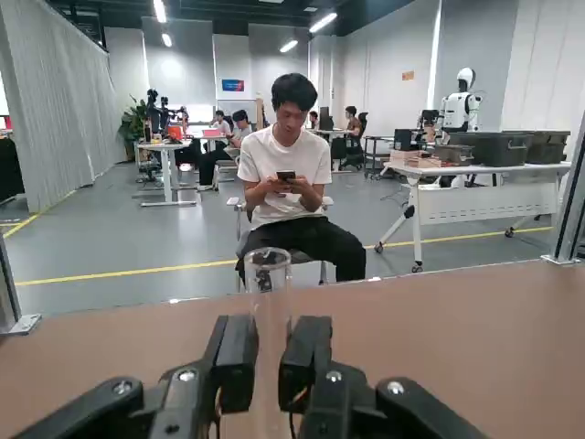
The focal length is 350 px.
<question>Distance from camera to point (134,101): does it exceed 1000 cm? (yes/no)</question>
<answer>No.</answer>
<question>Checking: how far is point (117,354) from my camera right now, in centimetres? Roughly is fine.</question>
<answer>I'd estimate 50 cm.</answer>
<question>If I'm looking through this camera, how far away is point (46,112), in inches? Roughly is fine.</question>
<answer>I'd say 169 in.</answer>
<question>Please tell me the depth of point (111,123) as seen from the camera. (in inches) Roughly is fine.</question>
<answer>About 257 in from the camera.</answer>
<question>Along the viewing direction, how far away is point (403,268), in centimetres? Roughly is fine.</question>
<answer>It's 259 cm away.</answer>
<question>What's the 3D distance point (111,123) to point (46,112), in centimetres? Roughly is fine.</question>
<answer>My estimate is 232 cm.</answer>
